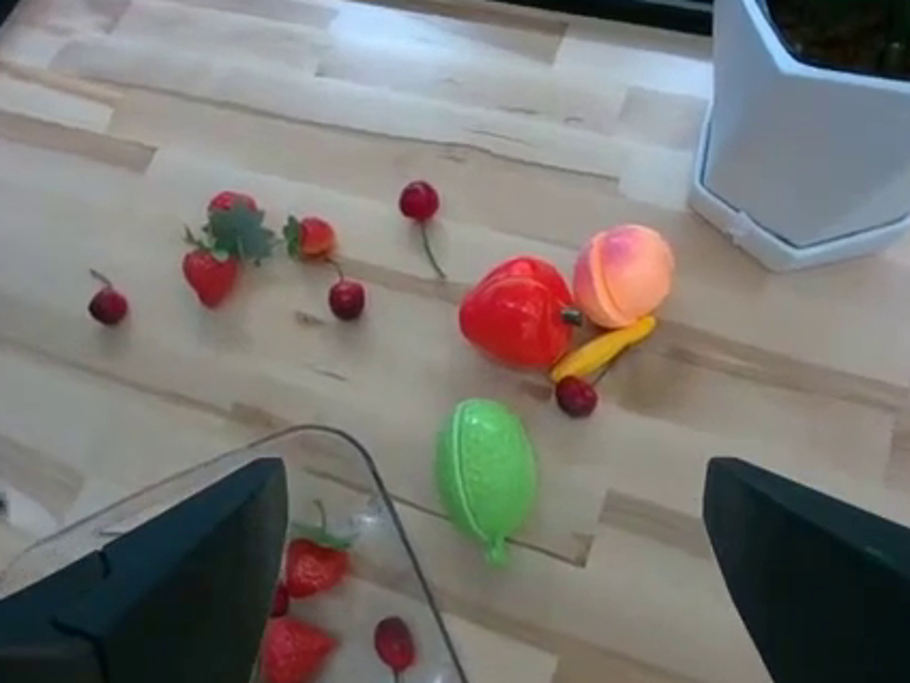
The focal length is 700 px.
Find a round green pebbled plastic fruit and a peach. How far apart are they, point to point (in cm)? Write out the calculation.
Round green pebbled plastic fruit: pixel (483, 454), depth: about 33.7 cm
Peach: pixel (621, 273), depth: about 37.0 cm
Difference across the image: about 11.7 cm
Depth difference = 37.0 - 33.7 = 3.3 cm
Straight-line distance = sqrt(difference across the image^2 + depth difference^2) = sqrt(11.7^2 + 3.3^2) = 12.2 cm
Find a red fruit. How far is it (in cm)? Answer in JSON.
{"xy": [297, 643], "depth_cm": 33.5}
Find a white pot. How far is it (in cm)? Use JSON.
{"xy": [831, 144], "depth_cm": 30.8}
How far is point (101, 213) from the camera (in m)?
0.483
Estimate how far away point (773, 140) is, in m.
0.322
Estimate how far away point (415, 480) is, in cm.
38.2
